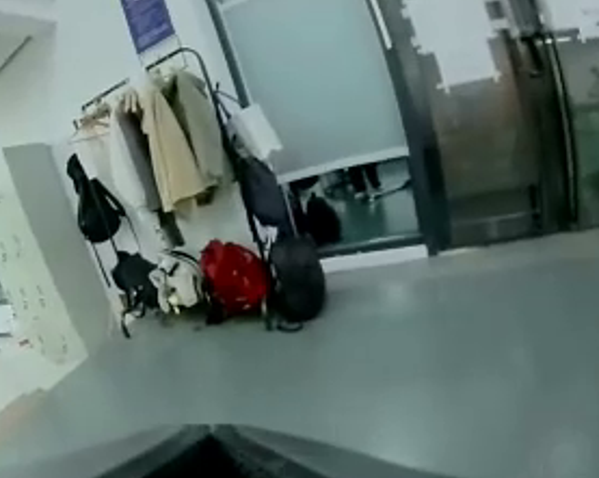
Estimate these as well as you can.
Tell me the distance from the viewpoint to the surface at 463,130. roughly 1.90 m
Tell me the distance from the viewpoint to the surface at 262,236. roughly 1.80 m
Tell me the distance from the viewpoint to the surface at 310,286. roughly 1.65 m
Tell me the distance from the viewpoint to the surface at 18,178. roughly 1.75 m
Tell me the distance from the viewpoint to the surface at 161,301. roughly 1.83 m
